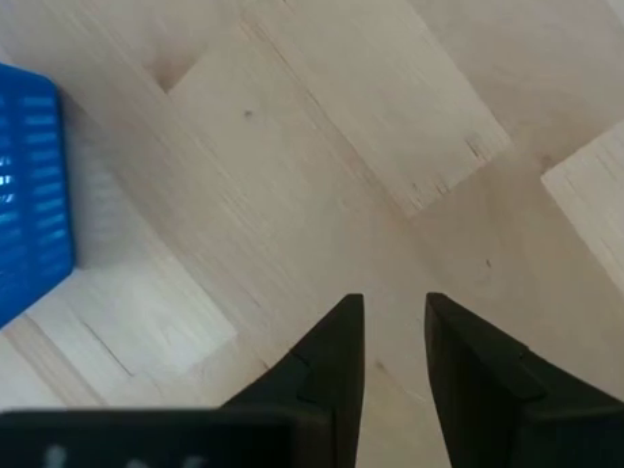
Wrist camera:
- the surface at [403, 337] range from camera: 18.0 cm.
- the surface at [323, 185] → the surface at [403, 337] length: 7.1 cm.
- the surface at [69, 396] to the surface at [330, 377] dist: 23.7 cm.
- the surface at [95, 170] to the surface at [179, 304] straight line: 7.1 cm.
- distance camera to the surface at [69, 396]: 24.9 cm.
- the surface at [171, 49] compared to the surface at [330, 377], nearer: The surface at [330, 377].
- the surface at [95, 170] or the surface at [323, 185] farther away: The surface at [95, 170].
